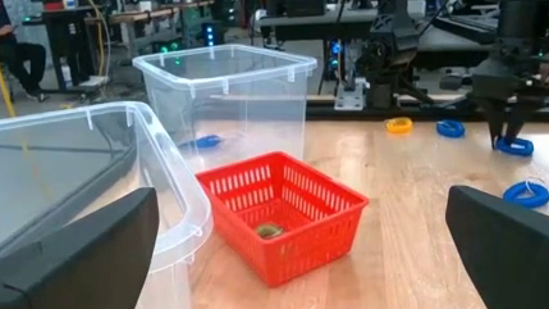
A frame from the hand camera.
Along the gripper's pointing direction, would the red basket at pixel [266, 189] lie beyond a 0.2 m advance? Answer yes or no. Yes
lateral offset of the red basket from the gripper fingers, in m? 0.005 left
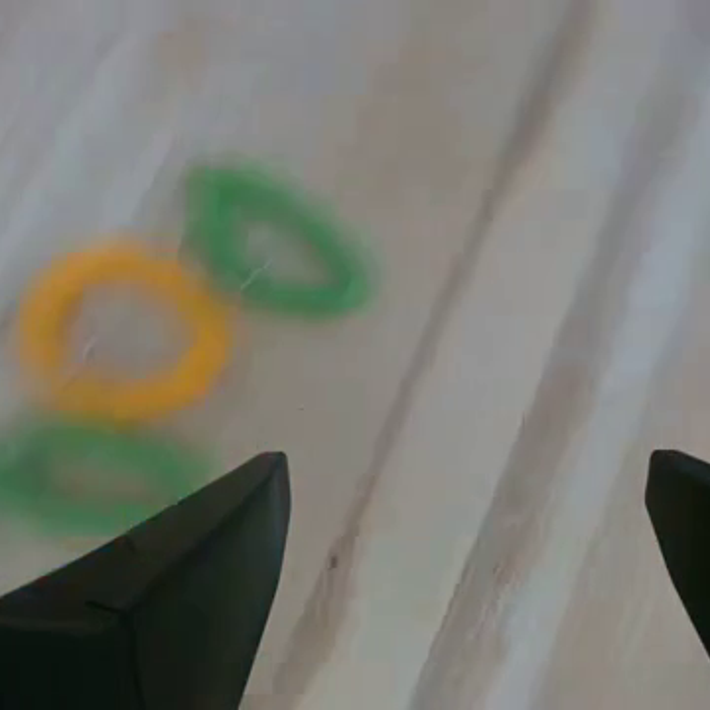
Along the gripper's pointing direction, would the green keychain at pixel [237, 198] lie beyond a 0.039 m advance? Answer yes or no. Yes
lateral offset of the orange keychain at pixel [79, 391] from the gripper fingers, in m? 0.095 left
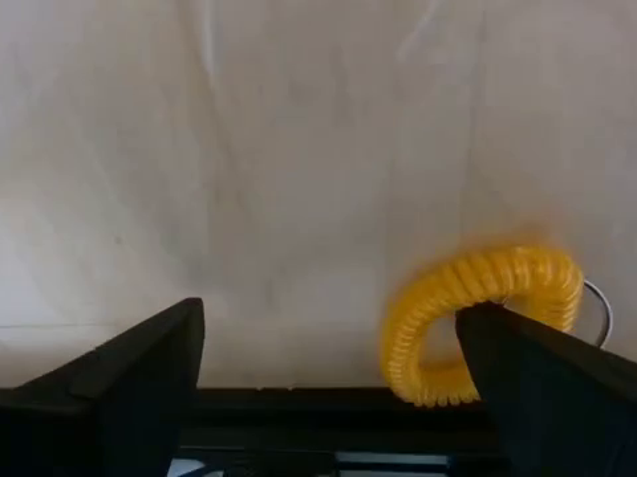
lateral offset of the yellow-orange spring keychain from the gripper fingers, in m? 0.044 right
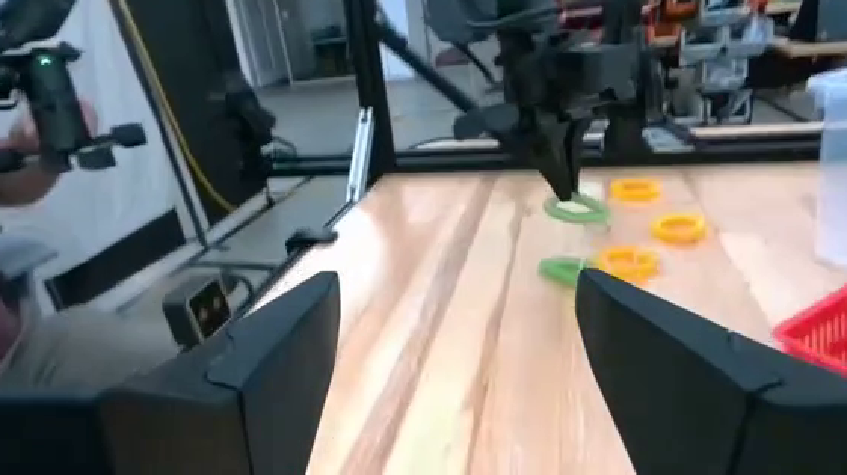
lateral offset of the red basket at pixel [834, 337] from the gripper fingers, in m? 0.238 right
